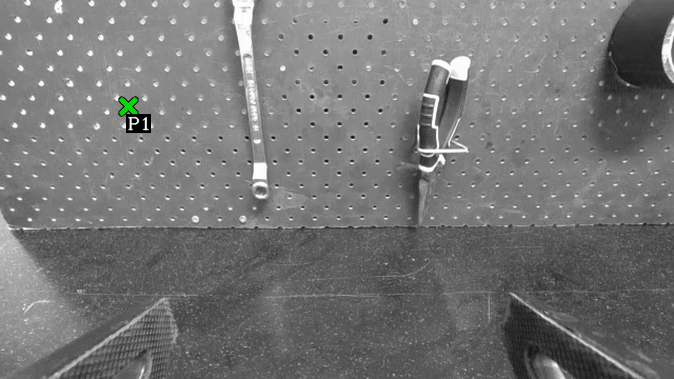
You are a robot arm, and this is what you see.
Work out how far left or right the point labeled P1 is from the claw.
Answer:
206 mm to the left
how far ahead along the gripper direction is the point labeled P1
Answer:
239 mm
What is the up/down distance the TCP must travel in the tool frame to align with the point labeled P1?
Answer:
3 mm up
